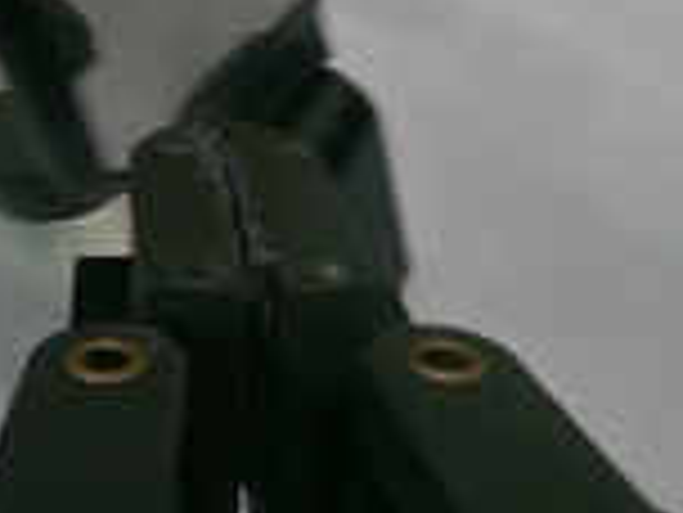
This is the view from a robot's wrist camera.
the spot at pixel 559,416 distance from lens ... 71 mm
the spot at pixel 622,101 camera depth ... 224 mm
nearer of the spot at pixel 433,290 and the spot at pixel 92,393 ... the spot at pixel 92,393
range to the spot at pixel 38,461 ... 60 mm
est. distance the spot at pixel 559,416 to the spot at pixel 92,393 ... 32 mm
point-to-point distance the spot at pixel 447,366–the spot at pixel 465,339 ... 3 mm
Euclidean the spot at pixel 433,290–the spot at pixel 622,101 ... 60 mm
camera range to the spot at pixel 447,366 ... 78 mm
